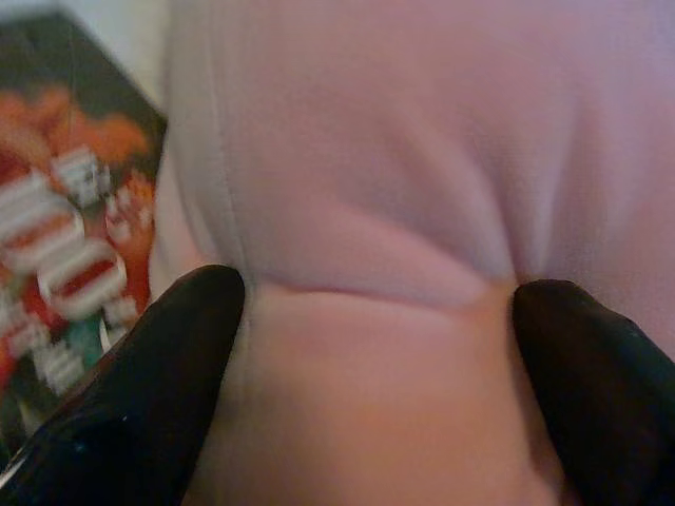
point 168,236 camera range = 4 inches
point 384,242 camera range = 3 inches
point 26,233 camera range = 5 inches
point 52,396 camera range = 5 inches
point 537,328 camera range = 3 inches
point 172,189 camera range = 4 inches
